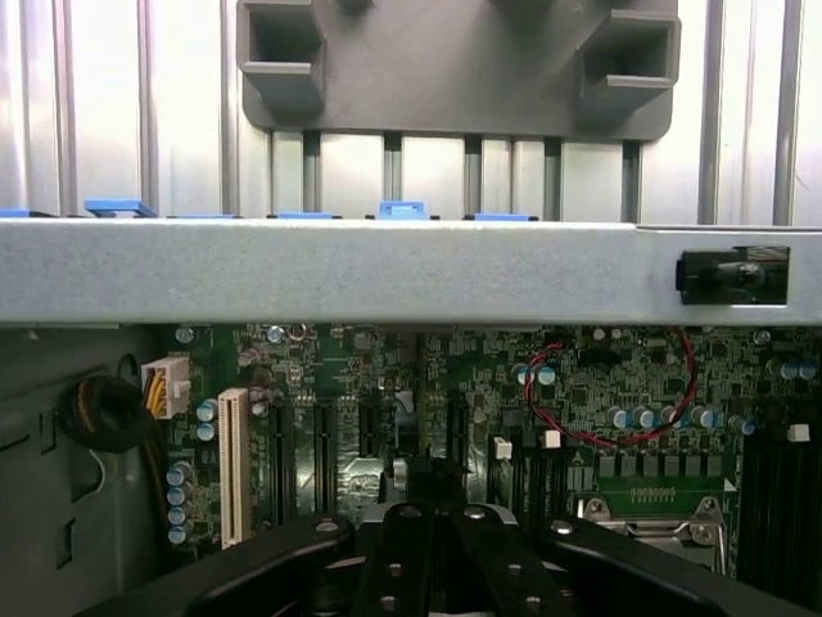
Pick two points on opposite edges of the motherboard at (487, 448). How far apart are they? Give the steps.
True size ≈ 27.3 cm
Edge pixels: (169, 446), (744, 451)
Size in the image = √((744 - 169)² + (451 - 446)²) = 575 px
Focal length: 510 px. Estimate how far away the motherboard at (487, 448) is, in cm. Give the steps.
Depth = focal length × true size / size in the image = 510 × 27.3 / 575 = 24.2 cm
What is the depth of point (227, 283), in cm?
8.1
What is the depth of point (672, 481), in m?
0.240
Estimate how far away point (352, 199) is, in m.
0.248
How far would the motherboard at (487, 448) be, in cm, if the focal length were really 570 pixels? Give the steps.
Depth = focal length × true size / size in the image = 570 × 27.3 / 575 = 27.1 cm
